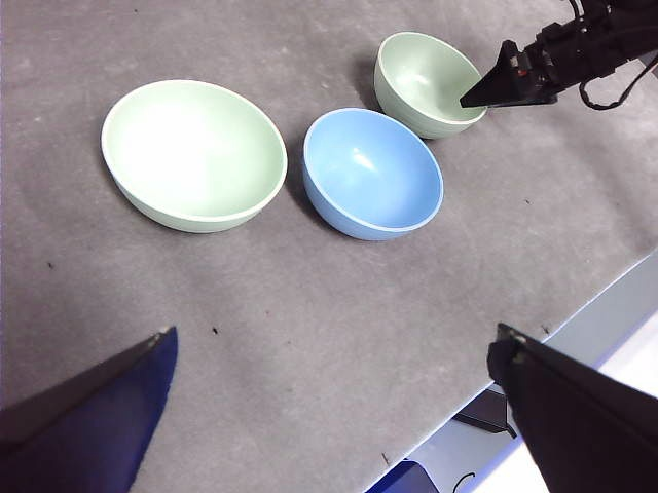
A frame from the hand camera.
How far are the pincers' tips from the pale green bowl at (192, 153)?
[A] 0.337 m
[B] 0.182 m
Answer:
A
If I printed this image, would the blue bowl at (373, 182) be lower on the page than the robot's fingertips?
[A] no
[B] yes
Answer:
A
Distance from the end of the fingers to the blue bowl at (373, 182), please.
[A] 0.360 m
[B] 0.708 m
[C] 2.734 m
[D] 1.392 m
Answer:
A
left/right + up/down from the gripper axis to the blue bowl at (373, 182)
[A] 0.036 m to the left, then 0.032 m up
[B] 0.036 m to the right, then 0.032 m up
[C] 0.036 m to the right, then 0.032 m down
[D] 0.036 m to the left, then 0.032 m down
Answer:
C
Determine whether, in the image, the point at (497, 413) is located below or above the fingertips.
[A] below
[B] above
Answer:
A
